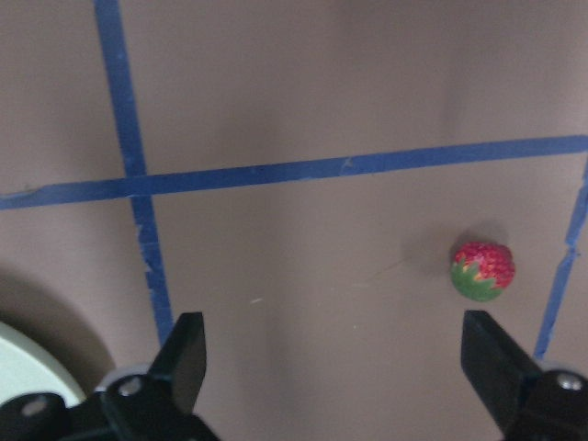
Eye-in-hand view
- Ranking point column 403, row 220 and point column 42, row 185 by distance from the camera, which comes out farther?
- point column 403, row 220
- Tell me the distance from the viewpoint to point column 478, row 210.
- 23.4 cm
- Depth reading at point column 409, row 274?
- 24.5 cm
